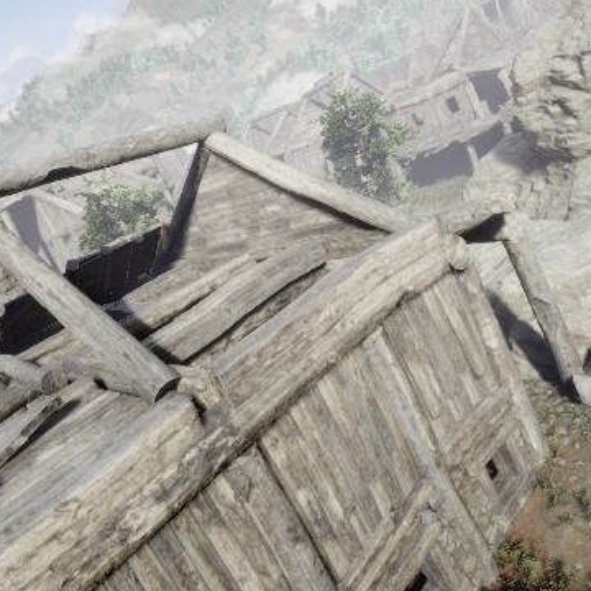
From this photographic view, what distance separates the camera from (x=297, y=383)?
19.3ft

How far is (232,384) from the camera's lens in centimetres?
544

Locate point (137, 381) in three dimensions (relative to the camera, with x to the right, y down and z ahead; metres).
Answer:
(-1.69, 0.91, 5.54)

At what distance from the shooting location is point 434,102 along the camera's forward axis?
31.7m

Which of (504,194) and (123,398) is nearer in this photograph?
(123,398)

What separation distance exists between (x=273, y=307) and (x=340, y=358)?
2.70 metres

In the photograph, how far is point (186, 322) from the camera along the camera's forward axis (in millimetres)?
7756

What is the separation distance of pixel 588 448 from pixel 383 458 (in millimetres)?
4594

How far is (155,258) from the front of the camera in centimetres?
1393

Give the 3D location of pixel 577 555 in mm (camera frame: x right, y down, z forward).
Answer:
(4032, 3736, 7698)

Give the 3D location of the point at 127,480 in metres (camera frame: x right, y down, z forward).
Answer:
(-1.50, 1.64, 4.65)

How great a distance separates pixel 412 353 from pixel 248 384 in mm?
2728

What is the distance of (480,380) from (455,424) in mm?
928

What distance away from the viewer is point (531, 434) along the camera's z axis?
9.12 metres

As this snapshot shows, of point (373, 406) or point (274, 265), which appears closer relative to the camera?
point (373, 406)

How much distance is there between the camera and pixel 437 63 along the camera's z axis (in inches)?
1308

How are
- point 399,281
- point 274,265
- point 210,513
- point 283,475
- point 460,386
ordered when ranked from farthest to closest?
point 274,265, point 460,386, point 399,281, point 283,475, point 210,513

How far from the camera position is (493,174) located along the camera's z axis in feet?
61.2

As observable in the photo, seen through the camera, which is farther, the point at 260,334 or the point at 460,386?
the point at 460,386

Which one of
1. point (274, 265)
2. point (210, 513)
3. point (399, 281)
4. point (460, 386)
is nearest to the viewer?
point (210, 513)

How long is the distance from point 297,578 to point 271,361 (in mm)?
2322

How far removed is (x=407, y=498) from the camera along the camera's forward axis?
7.08 meters

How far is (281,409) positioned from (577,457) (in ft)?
20.3
